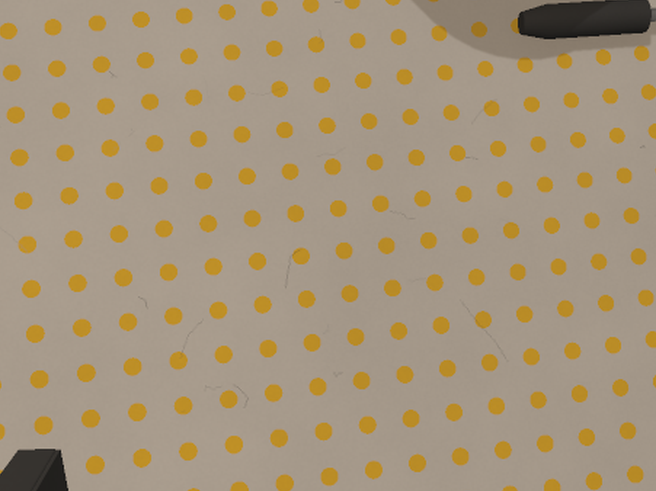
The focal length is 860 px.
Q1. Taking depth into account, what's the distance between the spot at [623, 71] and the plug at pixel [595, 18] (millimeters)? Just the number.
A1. 18

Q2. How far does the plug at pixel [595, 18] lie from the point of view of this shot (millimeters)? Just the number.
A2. 225

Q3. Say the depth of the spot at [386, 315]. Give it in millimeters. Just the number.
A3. 219

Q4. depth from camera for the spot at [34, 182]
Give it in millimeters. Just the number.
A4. 219

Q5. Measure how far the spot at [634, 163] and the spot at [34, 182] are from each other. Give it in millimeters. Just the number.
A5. 157

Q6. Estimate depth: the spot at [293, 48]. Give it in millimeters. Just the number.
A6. 228

